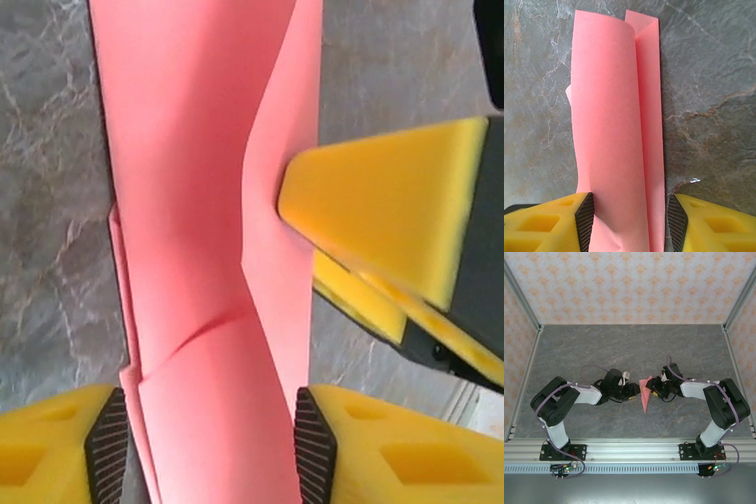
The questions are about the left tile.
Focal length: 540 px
Prompt: The plane @ (196, 221): offset from the fingertips, in the hand frame?
Response: 0.004 m to the left / 0.011 m up / 0.049 m forward.

